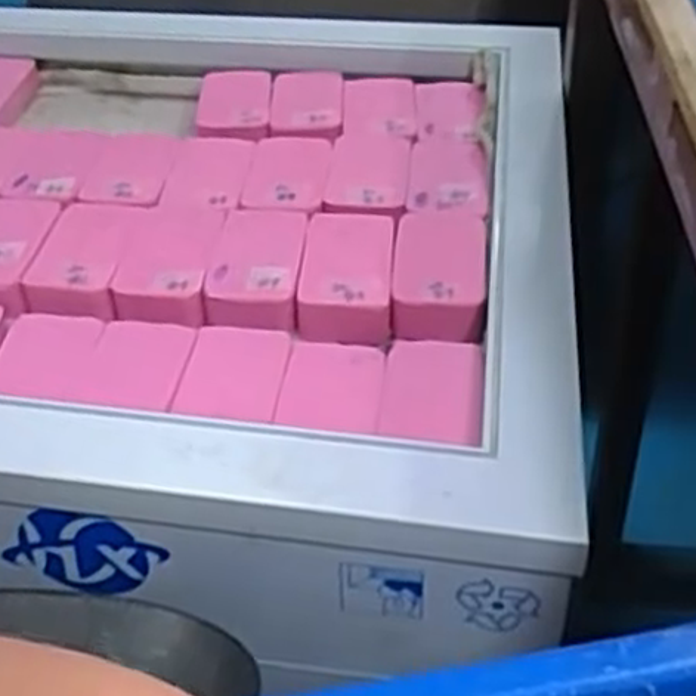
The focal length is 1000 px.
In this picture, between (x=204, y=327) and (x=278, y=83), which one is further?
(x=278, y=83)

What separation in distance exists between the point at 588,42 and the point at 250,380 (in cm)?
29.7

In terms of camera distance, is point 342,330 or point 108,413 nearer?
point 108,413

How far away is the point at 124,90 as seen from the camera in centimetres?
68.2

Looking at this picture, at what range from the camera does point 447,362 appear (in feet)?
1.56

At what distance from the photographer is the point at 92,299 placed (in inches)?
19.46

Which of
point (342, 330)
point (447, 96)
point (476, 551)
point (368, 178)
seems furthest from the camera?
point (447, 96)

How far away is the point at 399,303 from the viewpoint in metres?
0.48

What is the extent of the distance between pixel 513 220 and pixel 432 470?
158 millimetres

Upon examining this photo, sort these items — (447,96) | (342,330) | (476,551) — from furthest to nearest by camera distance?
(447,96)
(342,330)
(476,551)

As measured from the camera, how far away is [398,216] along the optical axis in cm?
53.7

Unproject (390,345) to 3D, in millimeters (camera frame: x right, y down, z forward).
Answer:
(20, -3, 479)

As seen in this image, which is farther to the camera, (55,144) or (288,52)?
(288,52)

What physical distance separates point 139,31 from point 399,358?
1.127 ft

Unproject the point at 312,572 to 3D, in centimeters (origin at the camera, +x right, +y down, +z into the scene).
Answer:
(-1.4, 8.5, 40.7)

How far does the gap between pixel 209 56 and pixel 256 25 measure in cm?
4.1

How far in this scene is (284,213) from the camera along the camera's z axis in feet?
1.76

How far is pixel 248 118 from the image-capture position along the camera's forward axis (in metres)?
0.61

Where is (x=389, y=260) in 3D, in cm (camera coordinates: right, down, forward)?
(2.1, -4.5, 51.0)

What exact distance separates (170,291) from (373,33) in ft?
0.88

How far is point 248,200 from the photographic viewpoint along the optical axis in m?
0.54

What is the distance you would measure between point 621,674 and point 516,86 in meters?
0.43

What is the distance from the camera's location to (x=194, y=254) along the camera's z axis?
0.51 meters
